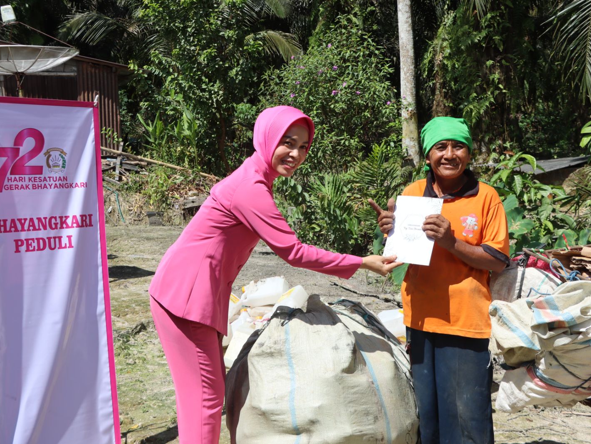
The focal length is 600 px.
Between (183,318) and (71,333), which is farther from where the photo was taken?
(71,333)

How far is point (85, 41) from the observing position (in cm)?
1957

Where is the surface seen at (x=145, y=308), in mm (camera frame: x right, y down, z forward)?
(-1444, 834, 5788)

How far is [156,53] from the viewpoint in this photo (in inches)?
500

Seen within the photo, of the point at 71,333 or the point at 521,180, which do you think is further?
the point at 521,180

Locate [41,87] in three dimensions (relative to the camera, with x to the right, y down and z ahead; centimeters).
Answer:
(-624, -330, 1481)

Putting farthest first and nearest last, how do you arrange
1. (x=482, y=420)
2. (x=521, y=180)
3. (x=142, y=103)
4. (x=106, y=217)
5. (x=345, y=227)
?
(x=142, y=103), (x=106, y=217), (x=345, y=227), (x=521, y=180), (x=482, y=420)

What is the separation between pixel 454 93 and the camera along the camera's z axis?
12.1 meters

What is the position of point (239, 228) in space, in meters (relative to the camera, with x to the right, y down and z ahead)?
(-0.22, 0.03, 2.36)

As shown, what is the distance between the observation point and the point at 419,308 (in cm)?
232

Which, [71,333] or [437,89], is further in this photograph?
[437,89]

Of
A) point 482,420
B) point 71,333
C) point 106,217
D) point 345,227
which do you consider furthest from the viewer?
point 106,217

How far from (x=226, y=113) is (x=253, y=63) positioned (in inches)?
48.3

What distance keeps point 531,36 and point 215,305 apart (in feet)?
39.9

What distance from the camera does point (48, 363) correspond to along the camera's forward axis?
9.09ft

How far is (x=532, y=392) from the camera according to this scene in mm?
2113

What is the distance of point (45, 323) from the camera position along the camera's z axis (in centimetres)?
278

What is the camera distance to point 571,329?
1.94 meters

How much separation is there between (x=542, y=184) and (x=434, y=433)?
12.1 ft

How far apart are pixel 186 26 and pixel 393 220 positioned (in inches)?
434

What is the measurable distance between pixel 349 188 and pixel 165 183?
4.87 metres

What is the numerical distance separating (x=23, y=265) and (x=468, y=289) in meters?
1.94

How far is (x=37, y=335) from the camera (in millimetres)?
2755
